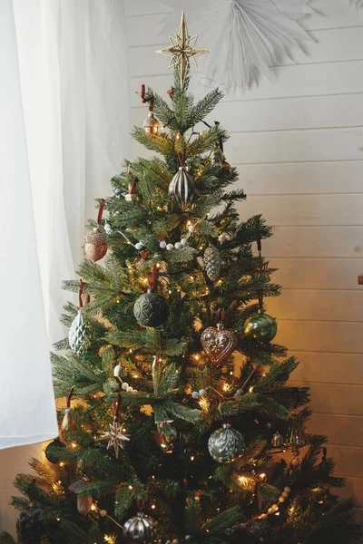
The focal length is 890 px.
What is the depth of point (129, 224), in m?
2.055
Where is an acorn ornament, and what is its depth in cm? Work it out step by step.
Location: (96, 239)
Edges: (93, 262), (102, 199)
Span in the image = sqrt((102 - 93)^2 + (262 - 199)^2) = 64 px
Real span ≈ 14.9 cm
Depth = focal length * real span / span in the image = 890 * 14.9 / 64 = 207.2 cm
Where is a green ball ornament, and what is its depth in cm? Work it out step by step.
Location: (225, 444)
Edges: (217, 460), (234, 429)
Span in the image = sqrt((234 - 217)^2 + (460 - 429)^2) = 35 px
Real span ≈ 7.8 cm
Depth = focal length * real span / span in the image = 890 * 7.8 / 35 = 198.3 cm
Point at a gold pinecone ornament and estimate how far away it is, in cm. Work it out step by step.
Location: (212, 263)
Edges: (210, 245), (214, 280)
Span in the image = sqrt((214 - 210)^2 + (280 - 245)^2) = 35 px
Real span ≈ 8.1 cm
Depth = focal length * real span / span in the image = 890 * 8.1 / 35 = 206.0 cm
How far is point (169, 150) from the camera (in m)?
2.050
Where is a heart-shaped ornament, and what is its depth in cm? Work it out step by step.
Location: (218, 343)
Edges: (211, 326), (223, 360)
Span in the image = sqrt((223 - 211)^2 + (360 - 326)^2) = 36 px
Real span ≈ 8.0 cm
Depth = focal length * real span / span in the image = 890 * 8.0 / 36 = 197.8 cm
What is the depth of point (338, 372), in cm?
261.2
